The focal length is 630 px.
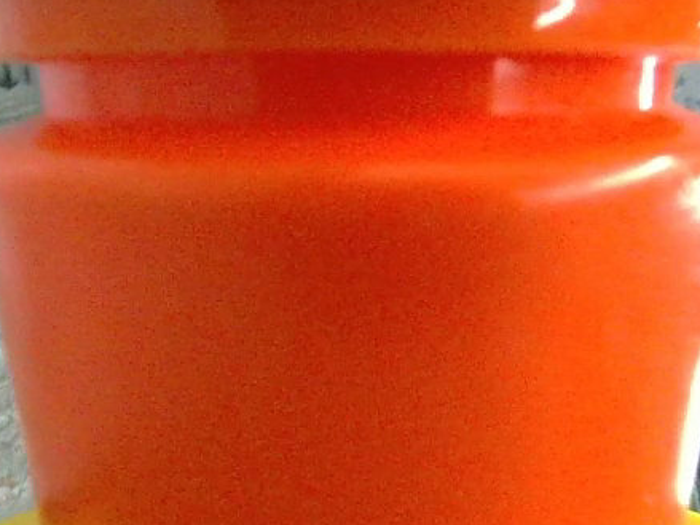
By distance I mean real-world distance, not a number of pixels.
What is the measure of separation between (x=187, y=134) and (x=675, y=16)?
39mm

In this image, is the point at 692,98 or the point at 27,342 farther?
the point at 692,98

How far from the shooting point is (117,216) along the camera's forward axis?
0.047 meters

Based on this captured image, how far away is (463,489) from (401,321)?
0.015 m

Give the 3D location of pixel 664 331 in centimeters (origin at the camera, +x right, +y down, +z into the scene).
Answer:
(2.6, 0.6, 5.0)

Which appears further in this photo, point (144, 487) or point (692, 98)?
point (692, 98)

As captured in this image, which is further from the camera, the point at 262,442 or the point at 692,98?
the point at 692,98

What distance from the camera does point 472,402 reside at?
48mm

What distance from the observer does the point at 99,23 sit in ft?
0.154

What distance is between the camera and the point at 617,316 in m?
0.048

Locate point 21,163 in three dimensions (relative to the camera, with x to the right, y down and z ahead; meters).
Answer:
(-0.026, -0.008, 0.049)

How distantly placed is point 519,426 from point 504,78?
1.05 inches

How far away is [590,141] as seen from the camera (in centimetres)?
4.8

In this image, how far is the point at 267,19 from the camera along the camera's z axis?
45 mm

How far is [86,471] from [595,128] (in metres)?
0.051

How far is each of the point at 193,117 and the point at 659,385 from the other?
4.4 cm

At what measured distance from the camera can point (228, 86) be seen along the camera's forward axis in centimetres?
4.7

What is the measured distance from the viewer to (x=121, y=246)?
0.047m

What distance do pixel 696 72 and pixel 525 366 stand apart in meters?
0.678

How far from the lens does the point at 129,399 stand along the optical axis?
1.97 inches

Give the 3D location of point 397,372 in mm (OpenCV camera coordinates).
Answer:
(4, 8, 47)
